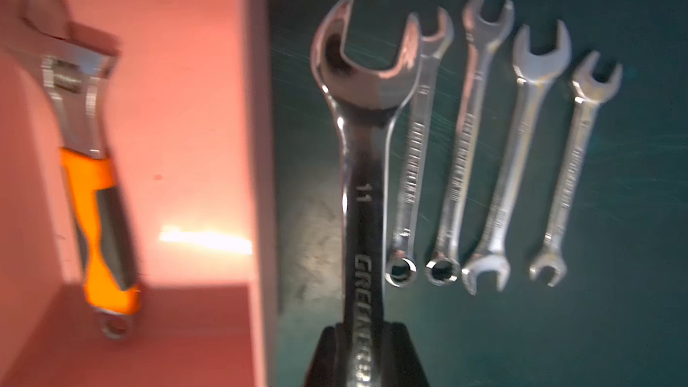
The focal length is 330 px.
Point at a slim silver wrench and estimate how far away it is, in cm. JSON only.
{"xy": [400, 272], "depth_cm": 22.9}
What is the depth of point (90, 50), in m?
0.172
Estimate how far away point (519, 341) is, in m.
0.250
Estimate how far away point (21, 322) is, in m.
0.191
